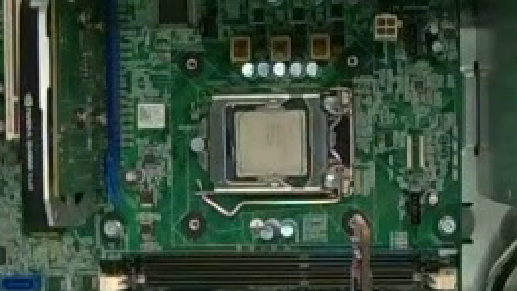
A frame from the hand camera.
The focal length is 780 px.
Q: How long is the CPU socket near (276,144) from one end to the other?
a: 7 centimeters b: 3 centimeters
A: a: 7 centimeters
Q: Give me the width of the CPU socket near (276,144), please.
a: 4 centimeters b: 2 centimeters
A: a: 4 centimeters
